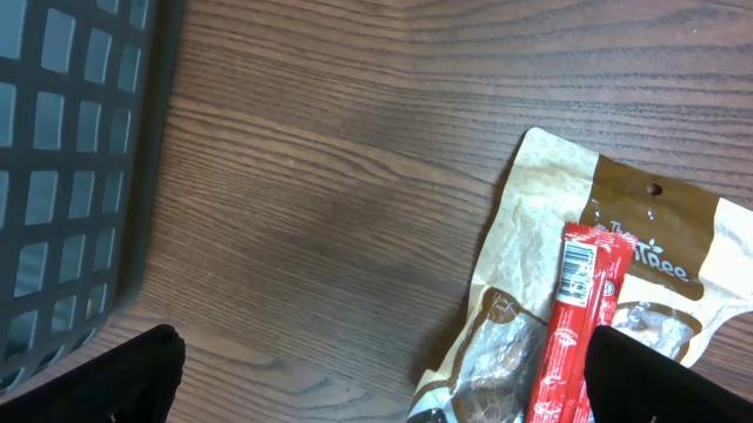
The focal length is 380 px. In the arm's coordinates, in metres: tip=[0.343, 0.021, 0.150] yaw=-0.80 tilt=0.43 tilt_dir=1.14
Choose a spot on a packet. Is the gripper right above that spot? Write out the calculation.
Packet: at (686, 287)
Going straight down, the gripper lands at: (416, 251)
Error right in the image ≈ 0.147 m
Error up in the image ≈ -0.011 m
Image right, in the arm's axes = (cos(yaw), sin(yaw)) = (cos(-0.80), sin(-0.80)) = (0.697, -0.717)
Image up, in the arm's axes = (-sin(yaw), cos(yaw)) = (0.717, 0.697)
Move = error right × image right + error up × image up = 0.147 × (0.697, -0.717) + (-0.011) × (0.717, 0.697) = (0.095, -0.113) m
Target = tip + move = (0.343, 0.021) + (0.095, -0.113) = (0.438, -0.092) m
Distance to move = √(0.095² + (-0.113)²) = 0.148 m
Lined up (within 0.02 m)? 0.148 ≥ 0.02, so no
